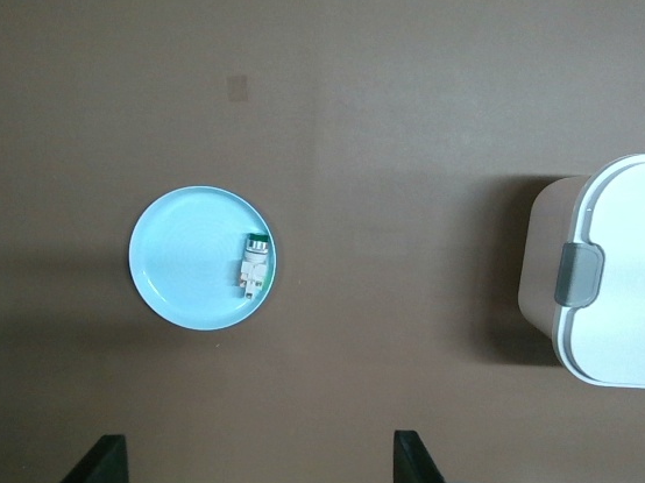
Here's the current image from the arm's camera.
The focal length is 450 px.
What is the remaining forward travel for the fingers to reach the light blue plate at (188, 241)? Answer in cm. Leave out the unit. 42.2
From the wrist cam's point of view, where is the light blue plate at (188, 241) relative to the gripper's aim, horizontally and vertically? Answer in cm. left by 12.3, up by 6.6
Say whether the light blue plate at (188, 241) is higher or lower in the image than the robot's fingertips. higher
